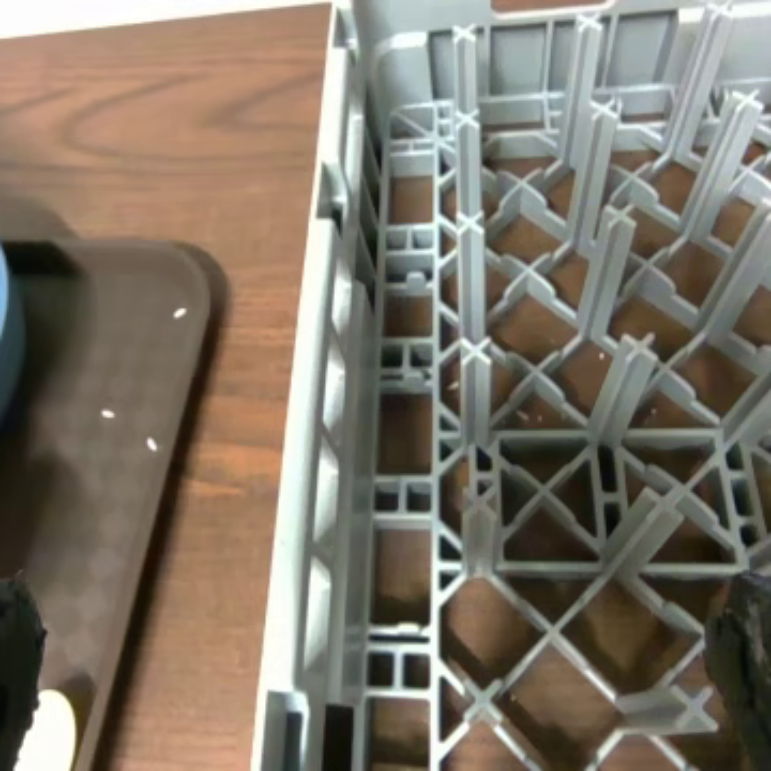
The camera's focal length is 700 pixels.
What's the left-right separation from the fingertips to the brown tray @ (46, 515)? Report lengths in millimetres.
left by 151 millimetres

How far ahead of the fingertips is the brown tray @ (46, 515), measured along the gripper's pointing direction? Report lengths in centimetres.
19.6 centimetres

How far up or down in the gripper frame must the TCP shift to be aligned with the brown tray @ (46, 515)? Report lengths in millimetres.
down by 120 millimetres

